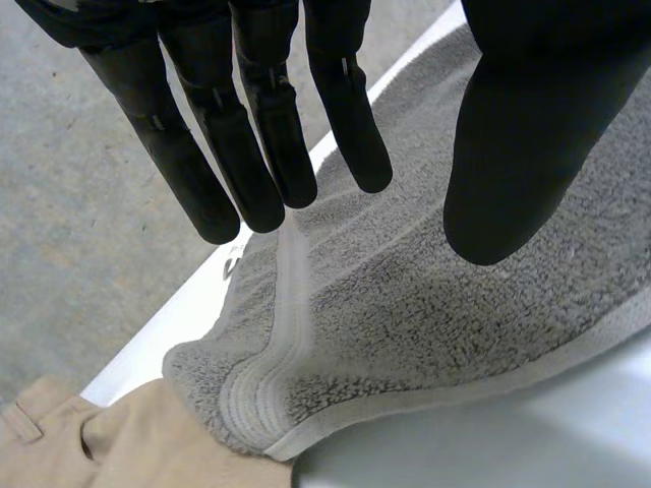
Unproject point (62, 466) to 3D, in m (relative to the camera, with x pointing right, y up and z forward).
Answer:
(-0.161, -0.134, 0.242)

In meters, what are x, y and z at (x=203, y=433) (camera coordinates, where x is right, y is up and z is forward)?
(-0.062, -0.094, 0.200)

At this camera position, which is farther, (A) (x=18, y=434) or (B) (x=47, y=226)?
(B) (x=47, y=226)

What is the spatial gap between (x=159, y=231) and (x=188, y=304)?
133mm

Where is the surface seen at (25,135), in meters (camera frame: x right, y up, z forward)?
(-0.388, 0.144, 0.511)

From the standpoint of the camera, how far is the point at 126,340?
0.58m

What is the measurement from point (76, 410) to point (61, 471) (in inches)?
6.71

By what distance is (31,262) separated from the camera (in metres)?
0.52

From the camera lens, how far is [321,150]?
669mm

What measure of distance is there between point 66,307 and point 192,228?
202mm

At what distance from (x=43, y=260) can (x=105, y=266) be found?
74 mm

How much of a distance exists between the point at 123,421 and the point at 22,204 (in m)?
0.42

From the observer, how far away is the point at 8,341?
0.52 m

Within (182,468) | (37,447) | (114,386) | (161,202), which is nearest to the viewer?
(182,468)

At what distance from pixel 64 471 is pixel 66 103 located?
1.568 ft

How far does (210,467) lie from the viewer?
18.1 cm

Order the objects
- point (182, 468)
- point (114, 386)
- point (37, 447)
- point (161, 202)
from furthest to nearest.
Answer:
1. point (161, 202)
2. point (114, 386)
3. point (37, 447)
4. point (182, 468)

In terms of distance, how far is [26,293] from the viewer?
0.52 meters

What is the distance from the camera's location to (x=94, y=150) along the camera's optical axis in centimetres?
54.9

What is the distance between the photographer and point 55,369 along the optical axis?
1.781 ft

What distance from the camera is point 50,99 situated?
0.52 m

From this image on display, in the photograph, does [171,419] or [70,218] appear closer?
[171,419]

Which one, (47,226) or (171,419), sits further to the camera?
(47,226)
